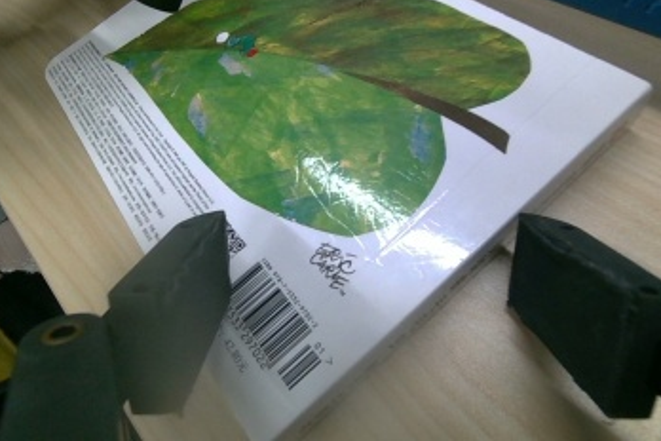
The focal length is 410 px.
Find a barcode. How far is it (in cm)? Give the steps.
Location: (263, 310)
Endpoints: (245, 329), (286, 298)
Span in the image = √((286 - 245)² + (329 - 298)²) = 51 px
True span ≈ 1.1 cm
Distance from the camera = focal length · true span / span in the image = 410 · 1.1 / 51 = 8.8 cm
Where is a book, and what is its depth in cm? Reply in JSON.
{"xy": [359, 113], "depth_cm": 11.9}
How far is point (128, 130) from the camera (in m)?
0.16
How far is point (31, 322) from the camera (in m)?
0.20
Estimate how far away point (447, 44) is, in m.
0.13
